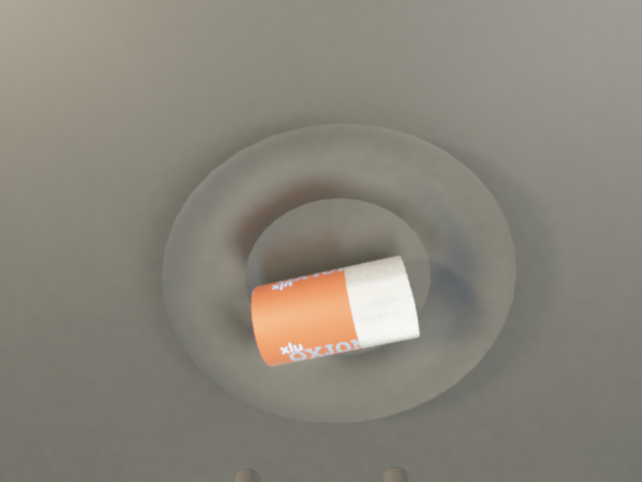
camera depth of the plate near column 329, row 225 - 18.2 centimeters
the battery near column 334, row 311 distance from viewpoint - 16.5 centimeters
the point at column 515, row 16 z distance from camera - 15.2 centimeters
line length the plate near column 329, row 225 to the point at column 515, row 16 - 9.9 centimeters
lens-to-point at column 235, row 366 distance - 20.5 centimeters
